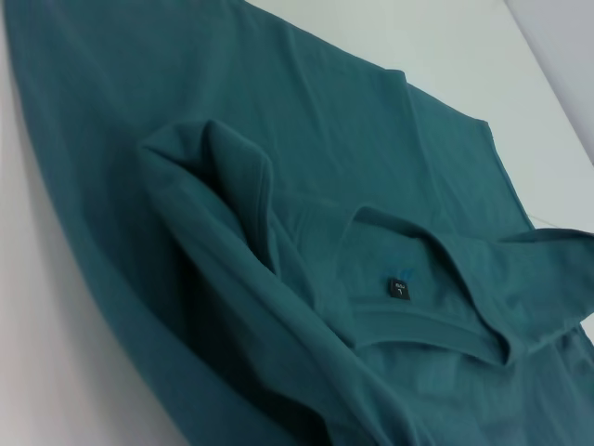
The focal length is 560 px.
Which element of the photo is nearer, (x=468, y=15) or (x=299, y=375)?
(x=299, y=375)

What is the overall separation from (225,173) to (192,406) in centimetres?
11.0

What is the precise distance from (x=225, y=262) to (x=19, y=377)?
9.2 cm

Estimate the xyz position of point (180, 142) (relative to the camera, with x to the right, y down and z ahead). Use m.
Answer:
(-0.055, -0.042, 0.283)

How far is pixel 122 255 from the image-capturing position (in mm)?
253

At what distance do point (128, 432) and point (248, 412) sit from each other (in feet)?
0.181

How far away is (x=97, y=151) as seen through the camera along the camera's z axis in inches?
10.81

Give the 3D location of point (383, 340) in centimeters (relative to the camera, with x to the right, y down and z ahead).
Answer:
(5.5, 6.8, 33.8)

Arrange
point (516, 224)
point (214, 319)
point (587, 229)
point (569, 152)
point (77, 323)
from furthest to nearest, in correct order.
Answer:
point (569, 152) → point (587, 229) → point (516, 224) → point (214, 319) → point (77, 323)

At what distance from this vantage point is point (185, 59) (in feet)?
1.169

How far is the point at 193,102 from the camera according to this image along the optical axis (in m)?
0.337

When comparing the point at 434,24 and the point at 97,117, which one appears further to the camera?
the point at 434,24

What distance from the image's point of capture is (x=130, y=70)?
320 millimetres

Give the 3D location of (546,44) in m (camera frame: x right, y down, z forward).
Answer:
(0.460, -0.329, 1.028)

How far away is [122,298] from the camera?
24.0cm

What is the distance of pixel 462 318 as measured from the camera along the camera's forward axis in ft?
1.316

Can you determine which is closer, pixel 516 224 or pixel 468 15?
pixel 516 224

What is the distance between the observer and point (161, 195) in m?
0.270

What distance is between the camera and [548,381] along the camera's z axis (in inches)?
17.68

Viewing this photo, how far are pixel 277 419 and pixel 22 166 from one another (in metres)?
0.160

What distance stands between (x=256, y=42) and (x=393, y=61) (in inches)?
8.39

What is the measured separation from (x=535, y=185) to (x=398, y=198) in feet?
1.019

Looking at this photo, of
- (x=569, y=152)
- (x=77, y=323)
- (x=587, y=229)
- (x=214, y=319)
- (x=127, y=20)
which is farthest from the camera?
(x=569, y=152)
